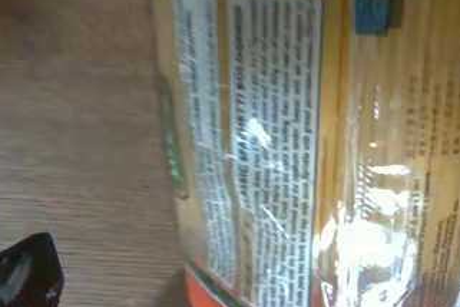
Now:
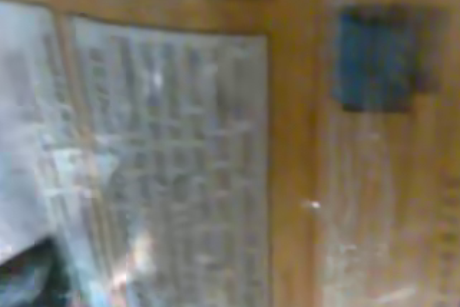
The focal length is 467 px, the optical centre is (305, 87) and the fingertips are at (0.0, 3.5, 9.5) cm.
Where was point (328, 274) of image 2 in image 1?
[348, 127]
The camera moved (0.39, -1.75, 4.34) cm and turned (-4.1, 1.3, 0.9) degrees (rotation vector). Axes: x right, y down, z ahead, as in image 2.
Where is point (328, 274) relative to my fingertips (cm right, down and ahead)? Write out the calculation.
In image 1: (348, 127)
Lens distortion: small
Without the rotation = (348, 127) rotated by (4.1, -1.3, -0.9) degrees = (338, 93)
Shift in y = 93 − 274 = -181 px
Pixels from centre = 93 − 87 = 6 px
Depth = (focal length × move down − pixels from centre × move ahead) ÷ shift = (467 × (-1.75) − 6 × 4.34) ÷ (-181) = (-817.25 − 26.04) ÷ (-181) = -843.29 ÷ (-181) = 4.7 cm
Right of the camera = (x − centre x) × depth ÷ focal length = (328 − 305) × 4.7 ÷ 467 = 0.2 cm
Down from the camera = (y − centre y) × depth ÷ focal length = (274 − 87) × 4.7 ÷ 467 = 1.9 cm
From the fingertips = (right, down, depth) − fingertips = (0.2, 1.9, 4.7) − (0.0, 3.5, 9.5) = (0.2, -1.6, -4.8) cm
Between the fingers? no
